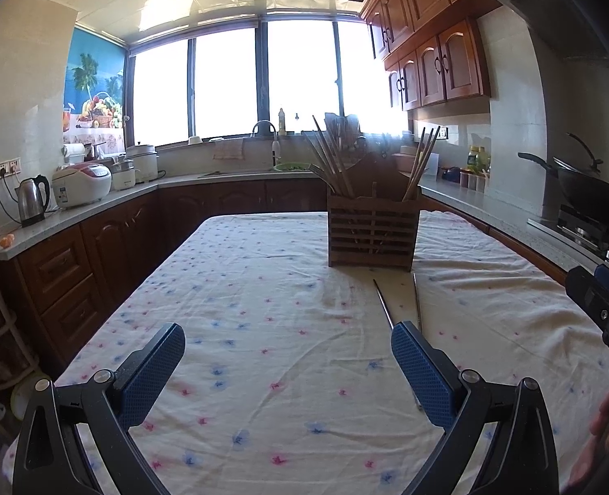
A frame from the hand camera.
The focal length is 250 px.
Camera-to-spot at pixel <193, 391> range, in cm? Tell me briefly. Estimated at 17.8 cm.
Determine whether the spot at pixel <356, 384> is positioned at a distance of less than 10 cm from the camera. Yes or no? no
Which object has the greater depth, the spot at pixel <233, 276> or the spot at pixel <409, 443>? Answer in a sentence. I think the spot at pixel <233, 276>.
From where this photo was taken, how far away is the spot at pixel <225, 37>, in cm? Tell me briefly. Close to 163.0 cm.
how far away is the spot at pixel <319, 246> from the camera in this shot
(in cm) Answer in a sentence. Its depth is about 49.6 cm.
the depth at the spot at pixel <171, 192>, in cm? Tell me briefly. 140.5 cm from the camera.
